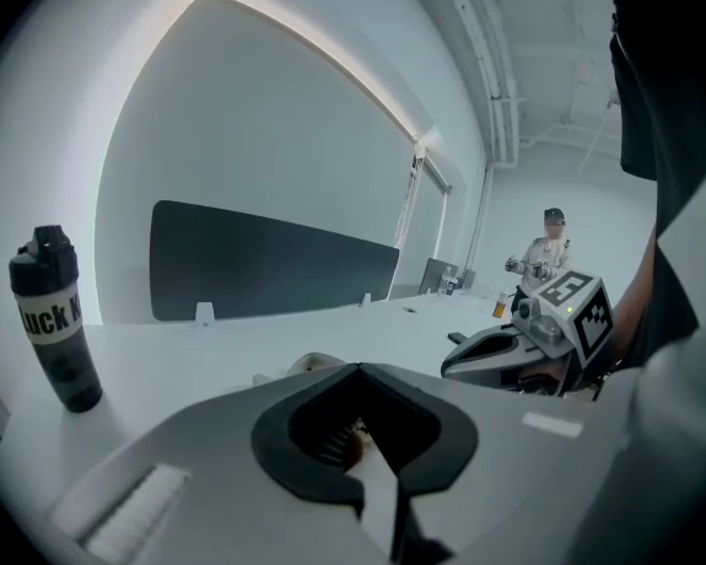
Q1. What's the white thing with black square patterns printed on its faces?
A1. It's a marker cube with black-and-white fiducial tags, attached to a hand-held gripper device.

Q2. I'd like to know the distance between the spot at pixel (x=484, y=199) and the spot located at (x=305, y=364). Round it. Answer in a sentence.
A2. That's roughly 3.2 m.

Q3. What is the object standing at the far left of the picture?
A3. It's a dark shaker-style drink bottle with a light band of lettering.

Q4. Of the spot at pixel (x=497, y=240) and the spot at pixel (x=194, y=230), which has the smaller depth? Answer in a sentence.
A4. The spot at pixel (x=194, y=230) is closer.

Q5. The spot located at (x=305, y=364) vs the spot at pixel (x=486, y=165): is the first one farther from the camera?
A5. no

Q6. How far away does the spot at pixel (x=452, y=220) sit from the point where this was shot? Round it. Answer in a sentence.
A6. It's about 1.6 m away.

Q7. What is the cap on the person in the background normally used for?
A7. Covering the head

